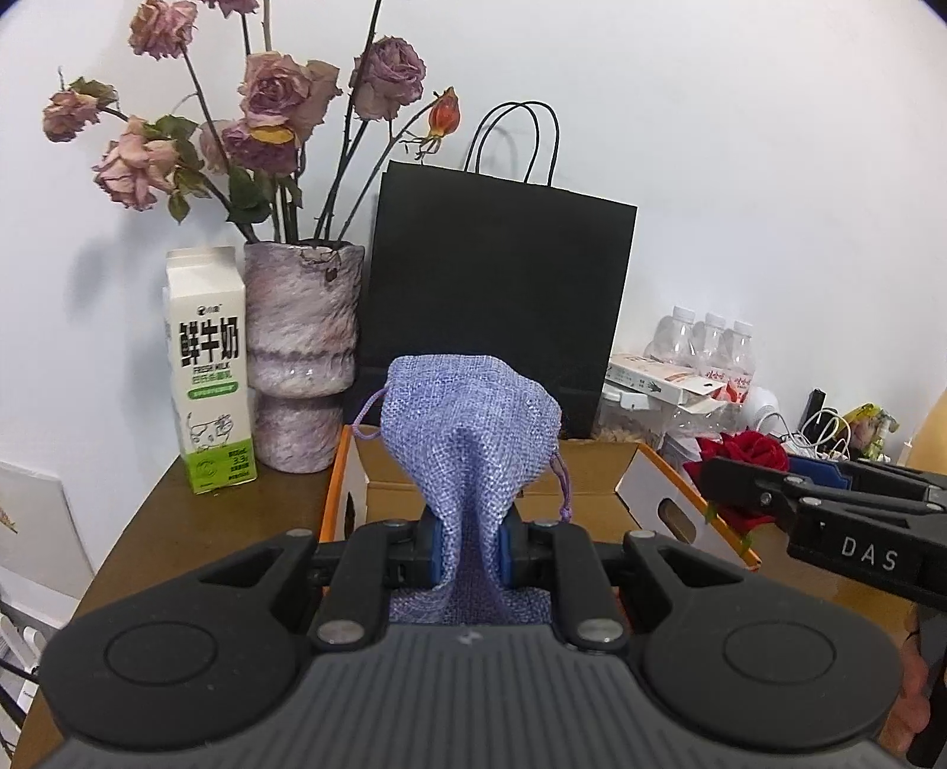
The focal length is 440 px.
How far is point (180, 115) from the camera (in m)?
0.38
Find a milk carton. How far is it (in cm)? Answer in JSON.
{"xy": [205, 313], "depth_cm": 33.1}
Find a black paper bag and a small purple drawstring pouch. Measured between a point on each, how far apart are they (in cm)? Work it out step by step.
Black paper bag: pixel (481, 265), depth ≈ 40.7 cm
Small purple drawstring pouch: pixel (472, 428), depth ≈ 12.5 cm
Difference in the image plane ≈ 13.2 cm
Depth difference = 40.7 - 12.5 = 28.2 cm
Total distance = sqrt(difference in the image plane^2 + depth difference^2) = sqrt(13.2^2 + 28.2^2) = 31.1 cm
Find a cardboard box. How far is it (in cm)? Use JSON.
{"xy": [616, 479], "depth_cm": 49.5}
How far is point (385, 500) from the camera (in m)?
0.43
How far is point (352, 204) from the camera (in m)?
0.46
